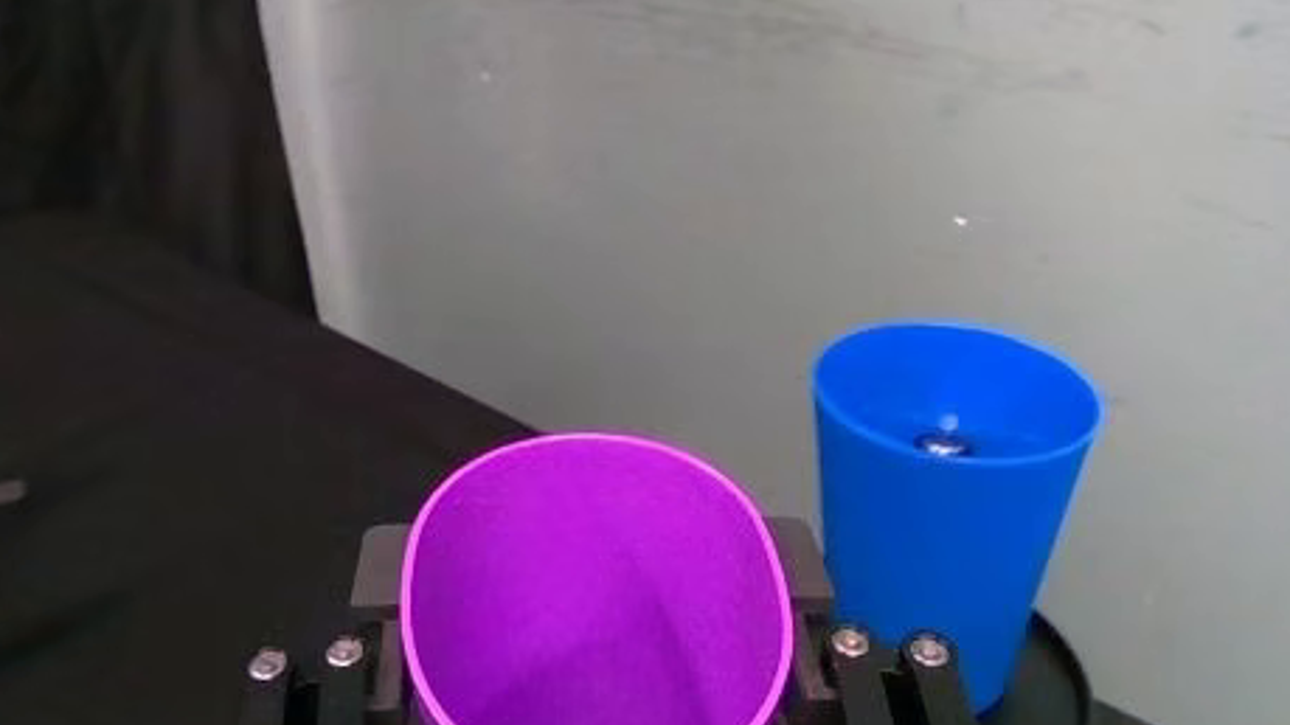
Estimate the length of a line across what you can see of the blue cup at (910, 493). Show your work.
Actual size ≈ 5.2 cm
Edge pixels: (819, 460), (1054, 545)
Apparent size = √((1054 - 819)² + (545 - 460)²) = 250 px
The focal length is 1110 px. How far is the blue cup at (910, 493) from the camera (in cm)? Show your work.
Depth = focal length · actual size / apparent size = 1110 · 5.2 / 250 = 23.1 cm
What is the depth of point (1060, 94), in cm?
62.0
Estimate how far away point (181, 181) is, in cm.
102.2
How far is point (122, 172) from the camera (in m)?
0.986
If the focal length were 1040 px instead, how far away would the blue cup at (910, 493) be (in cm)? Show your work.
Depth = focal length · actual size / apparent size = 1040 · 5.2 / 250 = 21.6 cm
